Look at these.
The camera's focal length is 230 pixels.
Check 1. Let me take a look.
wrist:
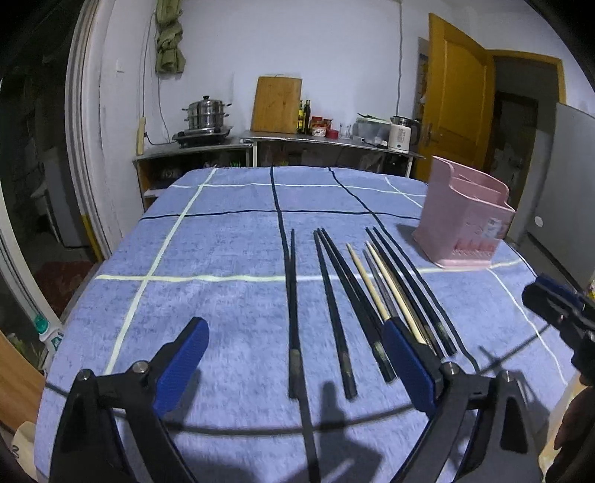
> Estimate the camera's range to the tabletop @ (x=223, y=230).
roughly 0.312 m
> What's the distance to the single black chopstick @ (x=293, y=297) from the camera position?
roughly 0.219 m
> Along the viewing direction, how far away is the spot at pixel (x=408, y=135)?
roughly 1.163 m
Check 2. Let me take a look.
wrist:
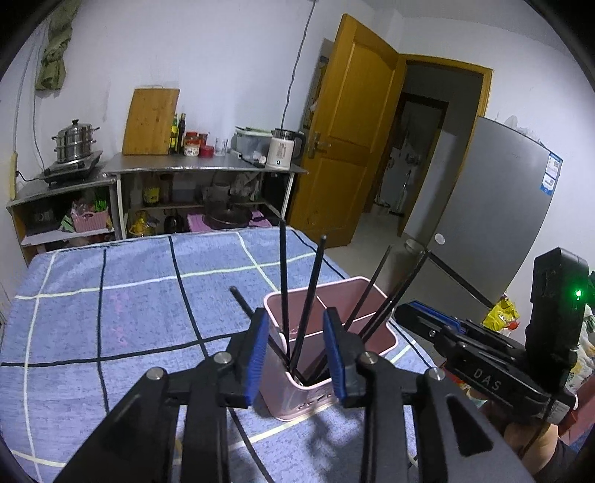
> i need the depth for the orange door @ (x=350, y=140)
roughly 1.515 m
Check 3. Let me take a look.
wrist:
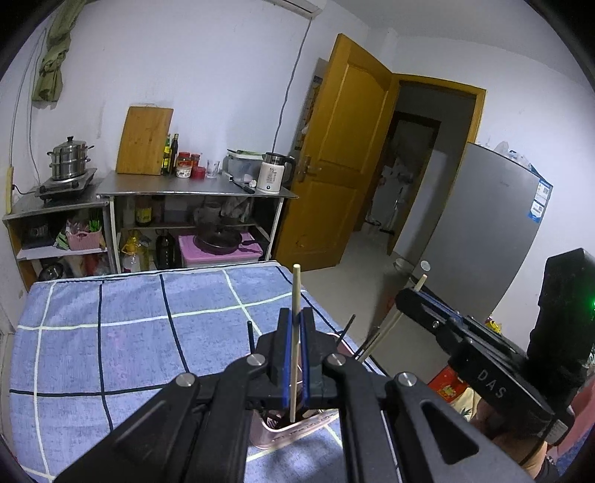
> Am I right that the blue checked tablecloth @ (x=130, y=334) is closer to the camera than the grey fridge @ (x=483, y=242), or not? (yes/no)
yes
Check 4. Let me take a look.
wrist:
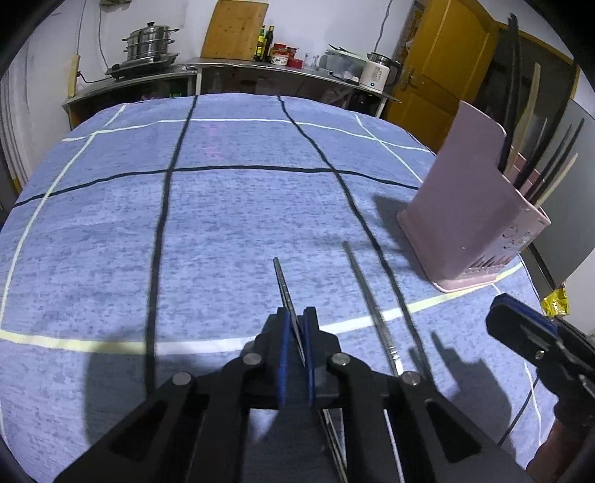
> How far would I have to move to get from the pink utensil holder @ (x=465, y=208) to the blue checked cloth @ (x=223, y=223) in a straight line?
roughly 0.182 m
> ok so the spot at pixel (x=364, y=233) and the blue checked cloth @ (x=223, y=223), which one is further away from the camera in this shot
the spot at pixel (x=364, y=233)
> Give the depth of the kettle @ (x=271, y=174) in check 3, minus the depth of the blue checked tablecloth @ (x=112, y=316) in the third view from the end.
0.983 m
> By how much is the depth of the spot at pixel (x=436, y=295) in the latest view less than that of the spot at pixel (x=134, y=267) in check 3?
1.030 m
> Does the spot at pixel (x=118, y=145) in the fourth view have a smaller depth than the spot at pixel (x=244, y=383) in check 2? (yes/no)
no
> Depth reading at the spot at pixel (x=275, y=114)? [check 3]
roughly 1.467 m
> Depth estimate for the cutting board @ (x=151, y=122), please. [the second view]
roughly 1.006 m
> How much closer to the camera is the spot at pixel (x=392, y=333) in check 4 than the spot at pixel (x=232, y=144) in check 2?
1.255 m
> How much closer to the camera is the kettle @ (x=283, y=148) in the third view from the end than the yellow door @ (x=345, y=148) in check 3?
0.350 m
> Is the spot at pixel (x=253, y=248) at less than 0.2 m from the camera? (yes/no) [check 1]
no
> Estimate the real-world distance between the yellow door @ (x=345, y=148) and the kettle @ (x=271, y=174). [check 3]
roughly 0.676 m
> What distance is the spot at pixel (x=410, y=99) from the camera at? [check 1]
roughly 1.386 m
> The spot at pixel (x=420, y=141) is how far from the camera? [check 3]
roughly 2.627 m
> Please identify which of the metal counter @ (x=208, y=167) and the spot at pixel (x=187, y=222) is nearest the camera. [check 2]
the metal counter @ (x=208, y=167)
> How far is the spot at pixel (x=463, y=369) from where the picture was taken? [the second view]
roughly 0.094 m
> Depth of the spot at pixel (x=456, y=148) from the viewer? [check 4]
roughly 0.133 m
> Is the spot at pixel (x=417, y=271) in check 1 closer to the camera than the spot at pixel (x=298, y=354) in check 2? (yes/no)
no
